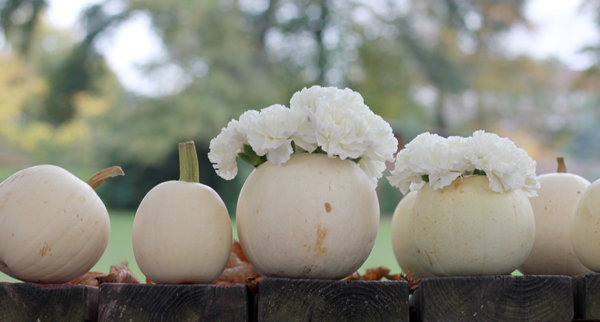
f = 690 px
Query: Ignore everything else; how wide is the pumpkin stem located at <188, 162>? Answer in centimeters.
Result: 1.7 cm
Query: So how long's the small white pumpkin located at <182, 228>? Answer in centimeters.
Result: 12.4 cm
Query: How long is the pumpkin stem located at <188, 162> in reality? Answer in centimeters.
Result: 3.7 cm
